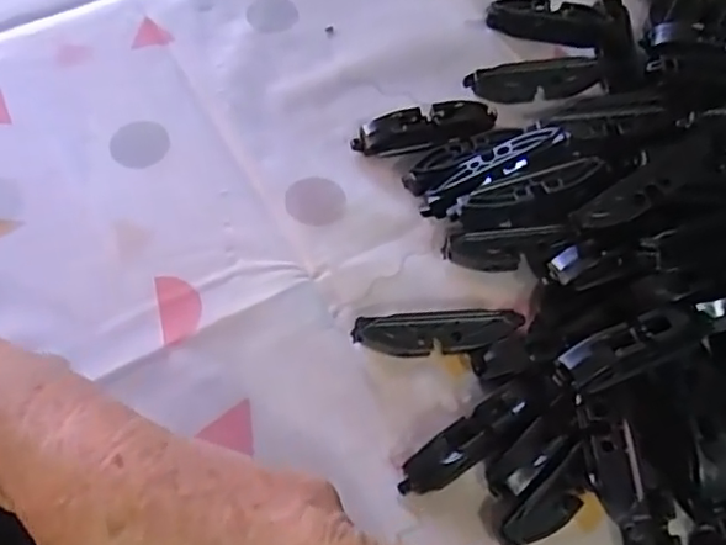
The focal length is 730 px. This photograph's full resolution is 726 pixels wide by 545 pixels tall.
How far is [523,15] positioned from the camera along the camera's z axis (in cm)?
43.6

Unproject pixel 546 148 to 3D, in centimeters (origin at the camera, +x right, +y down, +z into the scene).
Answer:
(9.2, -6.2, 36.5)

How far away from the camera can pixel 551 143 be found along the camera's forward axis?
0.36 m

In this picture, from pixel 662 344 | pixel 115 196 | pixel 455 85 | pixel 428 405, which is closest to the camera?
pixel 662 344

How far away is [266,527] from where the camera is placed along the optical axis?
0.670 feet

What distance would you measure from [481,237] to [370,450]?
118mm

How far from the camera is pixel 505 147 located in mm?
378

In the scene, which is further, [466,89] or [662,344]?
[466,89]

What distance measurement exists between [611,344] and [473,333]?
0.07 metres

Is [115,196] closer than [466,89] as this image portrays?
Yes

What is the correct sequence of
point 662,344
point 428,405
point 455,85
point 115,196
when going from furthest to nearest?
1. point 455,85
2. point 115,196
3. point 428,405
4. point 662,344

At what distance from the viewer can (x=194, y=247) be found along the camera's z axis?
0.37 meters

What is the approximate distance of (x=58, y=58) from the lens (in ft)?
1.38

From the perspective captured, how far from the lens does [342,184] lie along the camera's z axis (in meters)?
0.39

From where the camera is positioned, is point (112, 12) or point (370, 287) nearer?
point (370, 287)

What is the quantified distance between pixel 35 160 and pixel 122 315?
106 millimetres

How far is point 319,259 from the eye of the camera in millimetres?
371

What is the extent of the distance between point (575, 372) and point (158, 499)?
182 mm

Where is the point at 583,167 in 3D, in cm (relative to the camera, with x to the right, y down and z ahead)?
(10.9, -5.2, 36.0)

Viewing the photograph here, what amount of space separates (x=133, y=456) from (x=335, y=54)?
29.7 centimetres

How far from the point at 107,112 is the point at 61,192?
5.6cm

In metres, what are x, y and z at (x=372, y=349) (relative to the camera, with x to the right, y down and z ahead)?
(0.005, 0.038, 0.354)

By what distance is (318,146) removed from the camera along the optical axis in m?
0.41
